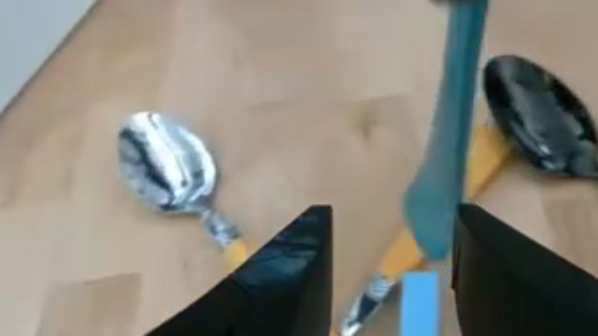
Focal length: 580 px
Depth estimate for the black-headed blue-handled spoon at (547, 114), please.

About 245 mm from the camera.

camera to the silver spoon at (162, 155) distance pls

288 mm from the camera.

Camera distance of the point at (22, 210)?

About 317 mm.

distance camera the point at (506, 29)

It's roughly 302 mm from the lens.

